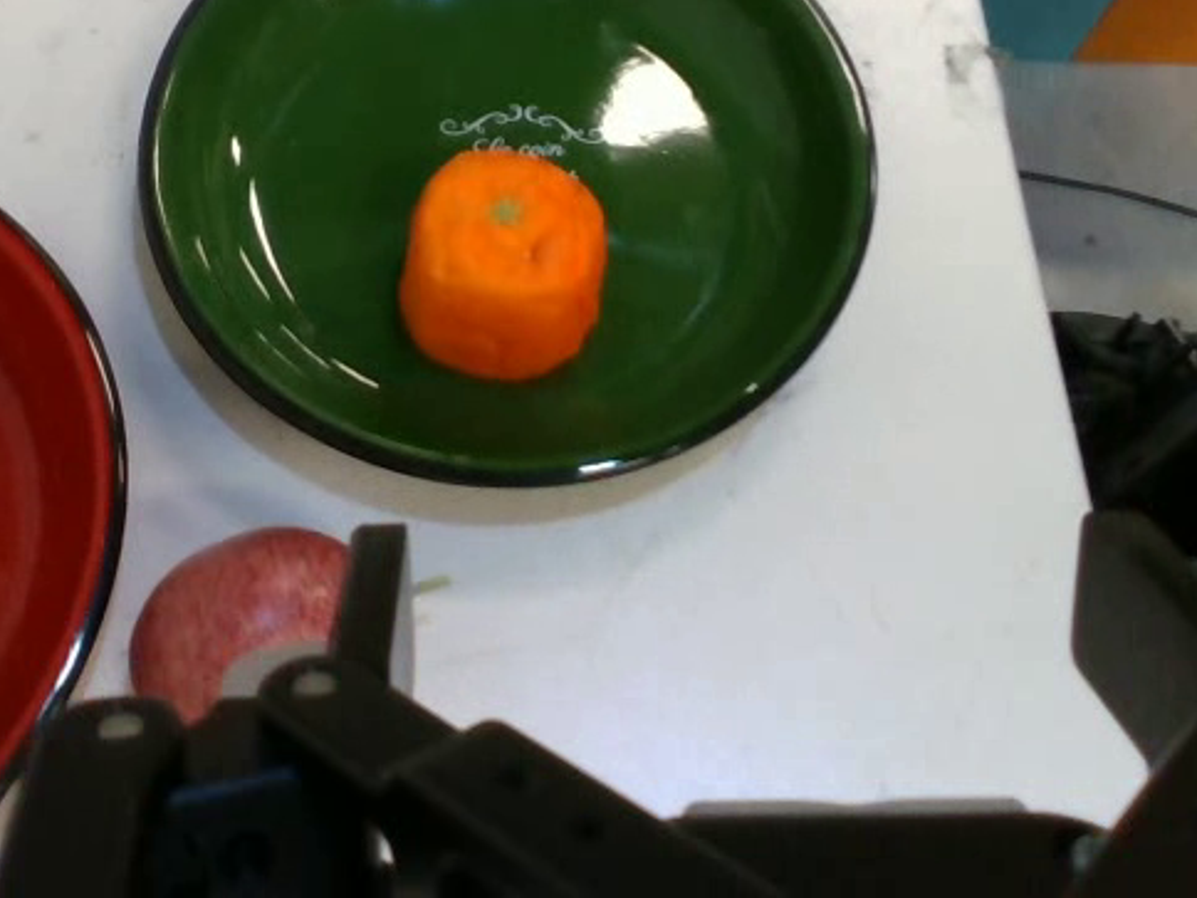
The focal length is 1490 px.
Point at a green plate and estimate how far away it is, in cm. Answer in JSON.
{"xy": [567, 13], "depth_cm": 51.4}
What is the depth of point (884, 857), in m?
0.10
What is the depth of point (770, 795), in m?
0.40
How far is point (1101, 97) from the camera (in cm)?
126.7
